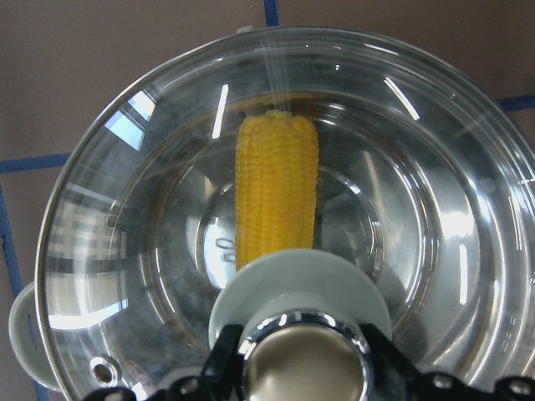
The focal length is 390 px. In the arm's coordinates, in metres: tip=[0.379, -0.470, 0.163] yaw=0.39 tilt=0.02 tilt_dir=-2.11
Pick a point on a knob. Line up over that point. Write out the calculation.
Knob: at (303, 361)
Where the gripper would land: (298, 343)
Error right in the image ≈ -0.001 m
Error up in the image ≈ 0.009 m, ignoring height (the point only appears below the landing spot because of the viewpoint)
Image right, in the arm's axes = (cos(yaw), sin(yaw)) = (cos(0.39), sin(0.39)) = (0.925, 0.380)
Image up, in the arm's axes = (-sin(yaw), cos(yaw)) = (-0.380, 0.925)
Move = error right · image right + error up · image up = -0.001 · (0.925, 0.380) + 0.009 · (-0.380, 0.925) = (-0.004, 0.008) m
Target = tip + move = (0.379, -0.470) + (-0.004, 0.008) = (0.375, -0.462) m
Length of the move = √((-0.004)² + 0.008²) = 0.009 m
Lined up already (within 0.02 m)? 0.009 < 0.02, so yes
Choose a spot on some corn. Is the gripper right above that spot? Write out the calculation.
Corn: at (276, 192)
Where the gripper would land: (298, 343)
Error right in the image ≈ -0.009 m
Error up in the image ≈ 0.058 m
Image right, in the arm's axes = (cos(yaw), sin(yaw)) = (cos(0.39), sin(0.39)) = (0.925, 0.380)
Image up, in the arm's axes = (-sin(yaw), cos(yaw)) = (-0.380, 0.925)
Move = error right · image right + error up · image up = -0.009 · (0.925, 0.380) + 0.058 · (-0.380, 0.925) = (-0.030, 0.050) m
Target = tip + move = (0.379, -0.470) + (-0.030, 0.050) = (0.349, -0.420) m
Length of the move = √((-0.030)² + 0.050²) = 0.058 m
Lined up (within 0.02 m)? 0.058 ≥ 0.02, so no
